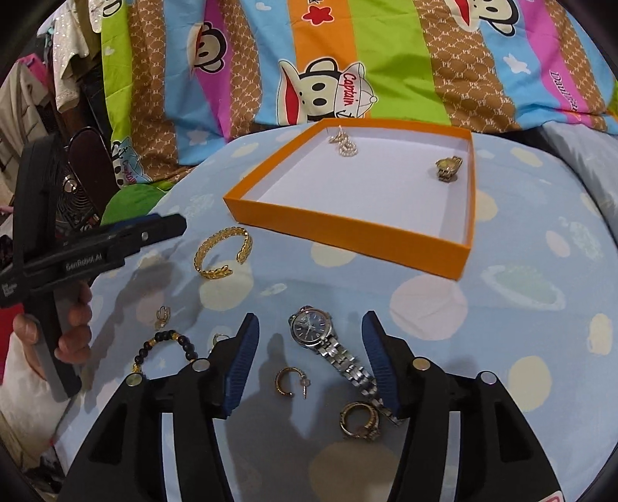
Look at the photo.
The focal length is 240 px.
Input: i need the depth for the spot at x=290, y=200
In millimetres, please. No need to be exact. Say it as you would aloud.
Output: Two hundred thirty-five millimetres
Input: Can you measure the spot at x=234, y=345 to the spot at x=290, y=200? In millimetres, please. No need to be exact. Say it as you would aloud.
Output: One hundred seventy-five millimetres
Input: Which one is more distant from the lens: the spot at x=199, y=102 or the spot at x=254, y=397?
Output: The spot at x=199, y=102
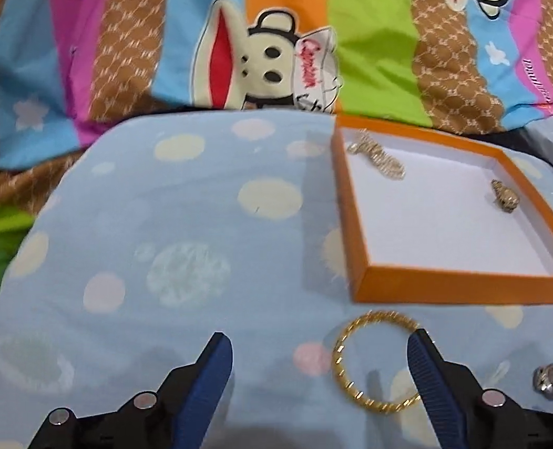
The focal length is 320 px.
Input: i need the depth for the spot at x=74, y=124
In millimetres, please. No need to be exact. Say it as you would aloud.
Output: Four hundred seventeen millimetres
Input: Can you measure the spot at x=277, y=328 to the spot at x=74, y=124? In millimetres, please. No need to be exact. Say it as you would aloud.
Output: Four hundred fifty-eight millimetres
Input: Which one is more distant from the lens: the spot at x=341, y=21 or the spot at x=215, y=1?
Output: The spot at x=341, y=21
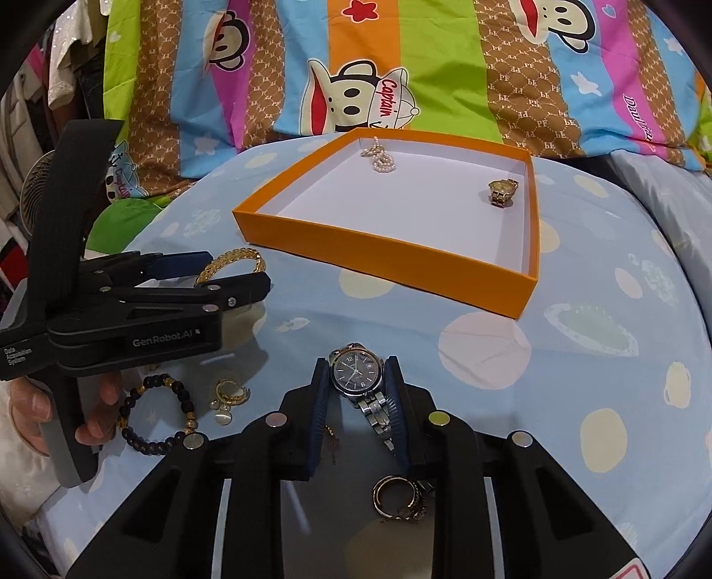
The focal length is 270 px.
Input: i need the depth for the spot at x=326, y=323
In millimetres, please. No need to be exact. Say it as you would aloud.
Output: One hundred fifty-one millimetres
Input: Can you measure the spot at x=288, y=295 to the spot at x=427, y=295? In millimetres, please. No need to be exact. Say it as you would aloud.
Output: Eighty-four millimetres
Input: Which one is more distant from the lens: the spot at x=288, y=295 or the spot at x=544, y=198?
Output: The spot at x=544, y=198
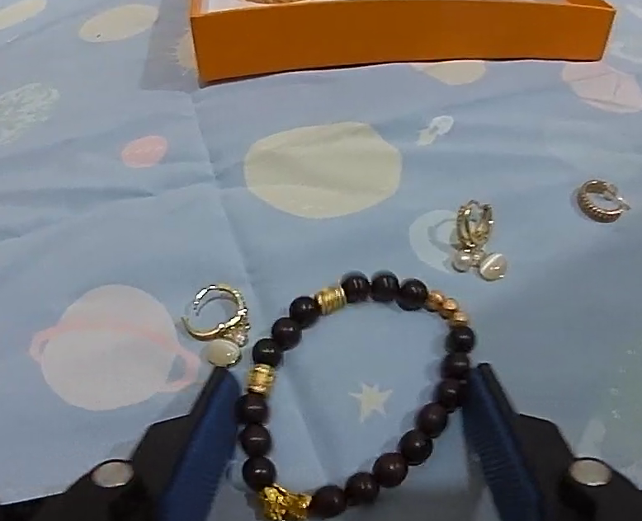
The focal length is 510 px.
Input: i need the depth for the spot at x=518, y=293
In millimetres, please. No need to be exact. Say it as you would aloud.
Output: One hundred forty-one millimetres
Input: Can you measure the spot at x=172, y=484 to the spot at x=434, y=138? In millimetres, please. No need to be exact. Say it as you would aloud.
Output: One hundred fifty-one millimetres
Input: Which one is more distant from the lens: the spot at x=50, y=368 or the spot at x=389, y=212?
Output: The spot at x=389, y=212
